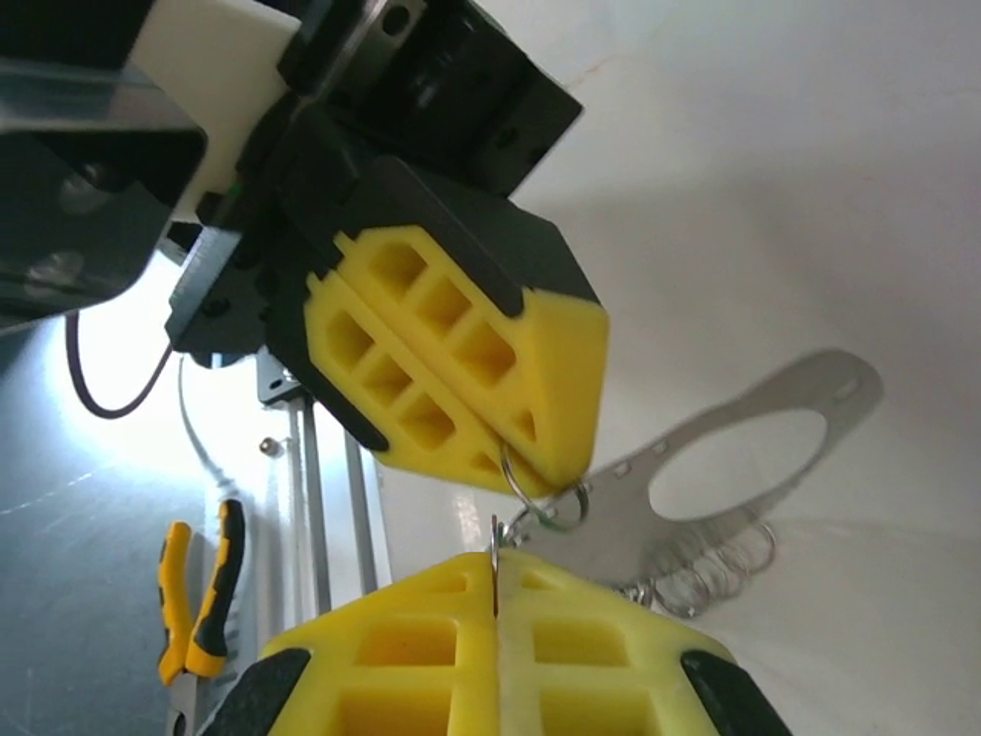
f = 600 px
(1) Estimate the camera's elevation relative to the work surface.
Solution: 28 cm
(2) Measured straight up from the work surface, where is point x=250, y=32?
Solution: 24 cm
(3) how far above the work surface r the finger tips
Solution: 19 cm
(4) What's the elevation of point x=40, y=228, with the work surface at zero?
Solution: 25 cm
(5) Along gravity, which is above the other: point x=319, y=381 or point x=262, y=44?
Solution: point x=262, y=44
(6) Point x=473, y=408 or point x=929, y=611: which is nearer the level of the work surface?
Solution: point x=929, y=611
